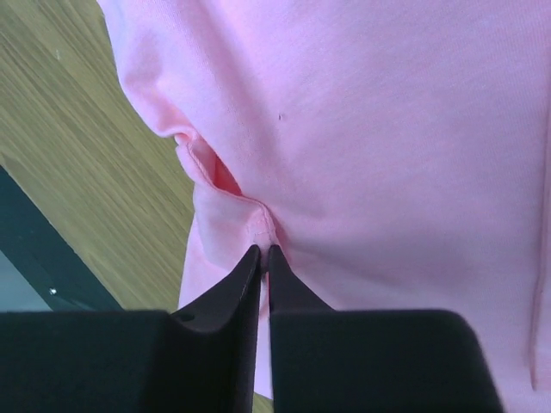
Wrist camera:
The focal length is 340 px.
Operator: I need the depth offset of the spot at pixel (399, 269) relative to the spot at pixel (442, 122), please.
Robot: 30 millimetres
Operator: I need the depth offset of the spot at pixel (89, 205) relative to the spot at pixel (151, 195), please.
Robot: 37 millimetres
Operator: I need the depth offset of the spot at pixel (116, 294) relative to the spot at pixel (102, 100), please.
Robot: 90 millimetres
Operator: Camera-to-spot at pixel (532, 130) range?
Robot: 96 millimetres
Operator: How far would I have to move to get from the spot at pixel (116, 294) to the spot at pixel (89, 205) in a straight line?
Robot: 81 millimetres
